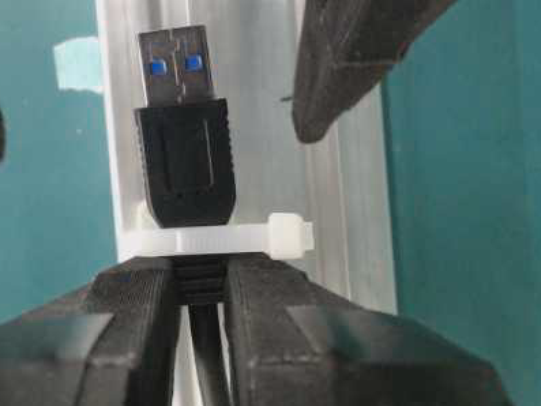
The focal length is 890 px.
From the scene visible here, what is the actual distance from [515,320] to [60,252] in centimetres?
11.4

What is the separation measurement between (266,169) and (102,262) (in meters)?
0.047

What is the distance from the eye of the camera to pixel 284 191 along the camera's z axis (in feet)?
0.638

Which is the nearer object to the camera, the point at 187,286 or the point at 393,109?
the point at 187,286

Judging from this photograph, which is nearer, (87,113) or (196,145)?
(196,145)

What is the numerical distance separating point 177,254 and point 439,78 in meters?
0.102

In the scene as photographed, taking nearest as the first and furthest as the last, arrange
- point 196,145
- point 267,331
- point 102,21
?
point 267,331
point 196,145
point 102,21

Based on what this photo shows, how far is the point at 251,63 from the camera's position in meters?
0.194

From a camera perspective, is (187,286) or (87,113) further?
(87,113)

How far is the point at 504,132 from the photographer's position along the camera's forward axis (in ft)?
0.743

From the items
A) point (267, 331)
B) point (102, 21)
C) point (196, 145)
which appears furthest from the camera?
point (102, 21)

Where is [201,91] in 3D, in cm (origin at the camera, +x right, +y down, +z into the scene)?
(-1.2, -1.9, 15.1)

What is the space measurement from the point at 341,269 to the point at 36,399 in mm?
128

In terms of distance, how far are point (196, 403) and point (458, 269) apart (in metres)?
0.076

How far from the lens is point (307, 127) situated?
12.6cm

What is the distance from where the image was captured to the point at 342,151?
0.197m

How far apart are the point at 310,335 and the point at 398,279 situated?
13.2 cm

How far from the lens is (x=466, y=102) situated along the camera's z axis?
0.225m

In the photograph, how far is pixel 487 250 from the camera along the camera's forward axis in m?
0.225

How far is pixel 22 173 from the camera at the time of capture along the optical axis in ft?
0.681

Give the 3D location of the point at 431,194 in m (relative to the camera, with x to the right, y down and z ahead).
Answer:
(0.040, -0.002, 0.224)

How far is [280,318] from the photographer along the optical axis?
10.3 centimetres

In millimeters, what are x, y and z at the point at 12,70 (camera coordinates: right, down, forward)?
(-61, -32, 207)
